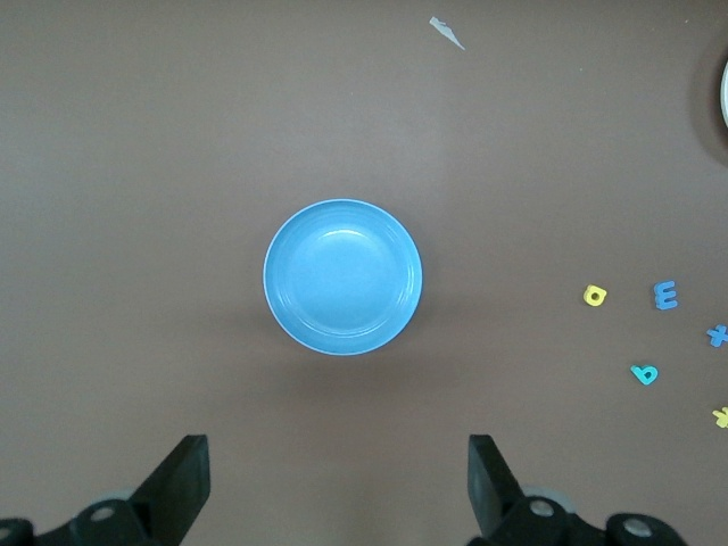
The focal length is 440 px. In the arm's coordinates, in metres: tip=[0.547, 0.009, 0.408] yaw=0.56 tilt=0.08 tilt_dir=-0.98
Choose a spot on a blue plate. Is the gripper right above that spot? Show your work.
Blue plate: at (342, 270)
Going straight down, the gripper lands at: (358, 271)
Gap right in the picture ≈ -0.020 m
Gap up in the picture ≈ 0.003 m
Picture right, in the arm's axes = (cos(yaw), sin(yaw)) = (cos(0.56), sin(0.56)) = (0.847, 0.531)
Picture up, in the arm's axes = (-sin(yaw), cos(yaw)) = (-0.531, 0.847)
Move = gap right × picture right + gap up × picture up = -0.020 × (0.847, 0.531) + 0.003 × (-0.531, 0.847) = (-0.019, -0.008) m
New position = tip + move = (0.547, 0.009) + (-0.019, -0.008) = (0.528, 0.001) m
Distance to move = √((-0.019)² + (-0.008)²) = 0.021 m
Lined up (within 0.02 m)? 0.021 ≥ 0.02, so no
